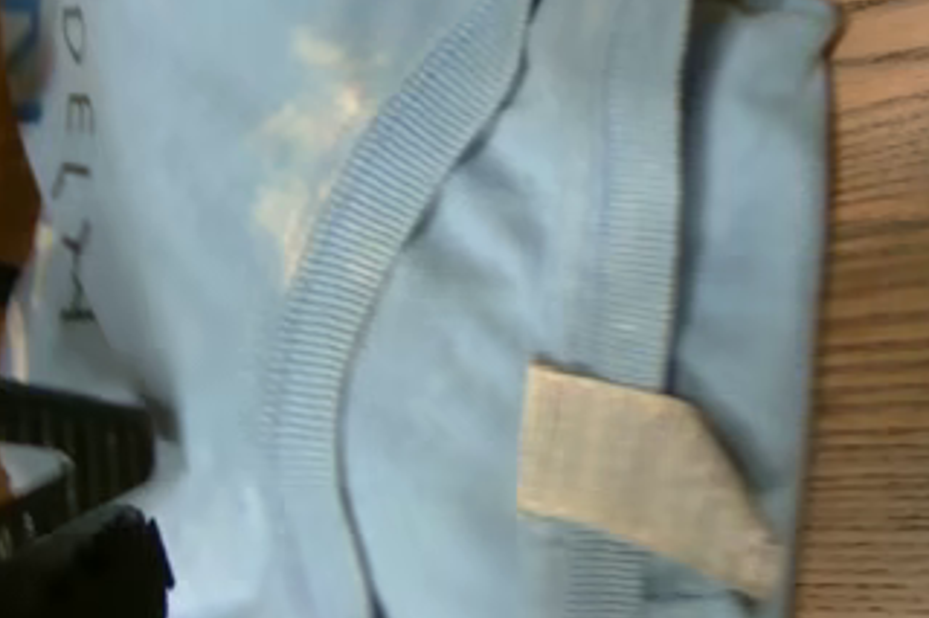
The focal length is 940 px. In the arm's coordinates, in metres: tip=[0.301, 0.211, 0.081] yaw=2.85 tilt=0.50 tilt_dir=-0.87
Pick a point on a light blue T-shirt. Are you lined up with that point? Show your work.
Light blue T-shirt: at (425, 143)
Going straight down, the gripper lands at: (794, 344)
Offset right in the picture ≈ -0.062 m
Offset up in the picture ≈ 0.036 m
Picture right, in the arm's axes = (cos(yaw), sin(yaw)) = (cos(2.85), sin(2.85)) = (-0.958, 0.287)
Picture up, in the arm's axes = (-sin(yaw), cos(yaw)) = (-0.287, -0.958)
Move = offset right × picture right + offset up × picture up = -0.062 × (-0.958, 0.287) + 0.036 × (-0.287, -0.958) = (0.049, -0.052) m
Goal = tip + move = (0.301, 0.211) + (0.049, -0.052) = (0.350, 0.159) m
Distance to move = √(0.049² + (-0.052)²) = 0.071 m
Lined up (within 0.02 m)? 0.071 ≥ 0.02, so no
